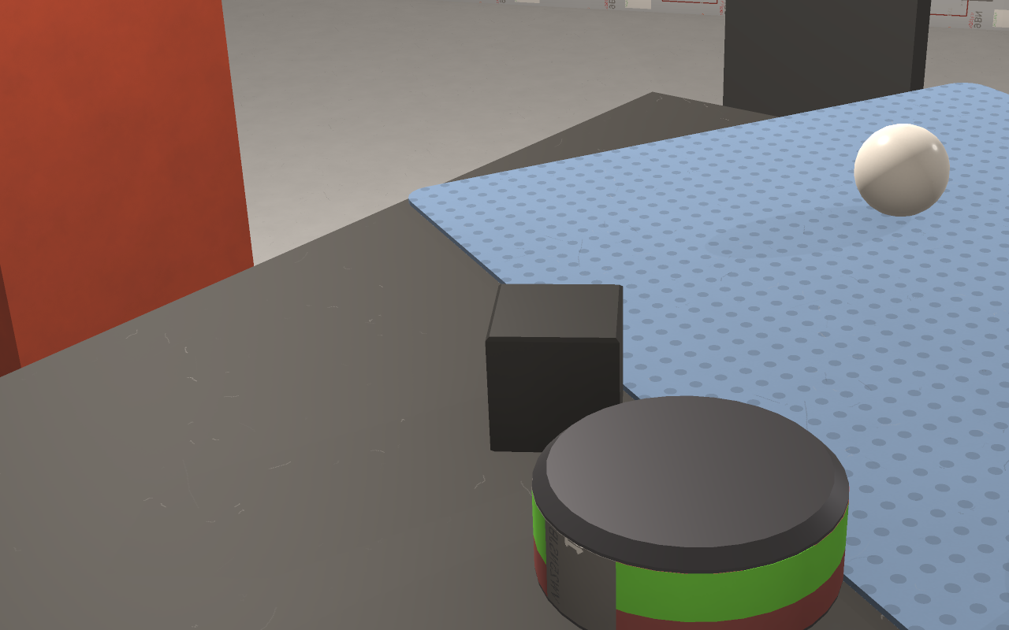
is the ball thinner than 1 inch across
True or false?
Answer:
false
how far apart the can near (689, 518) and the ball near (902, 170)
Tell me briefly.
Answer:
11.4 inches or so.
How far off is the cube from whoever took this picture? Tell me briefly.
Answer:
Somewhere near 18.1 inches.
